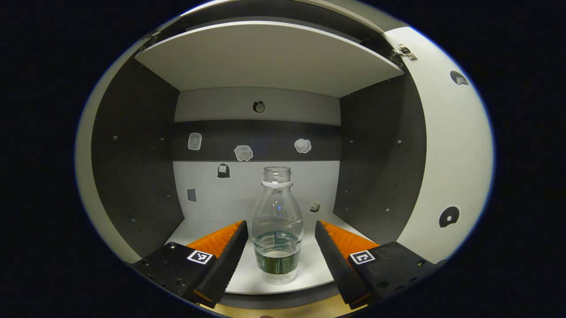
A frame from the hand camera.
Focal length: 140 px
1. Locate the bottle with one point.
<277, 229>
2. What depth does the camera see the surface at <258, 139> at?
343 mm.
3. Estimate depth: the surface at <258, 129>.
340 mm.
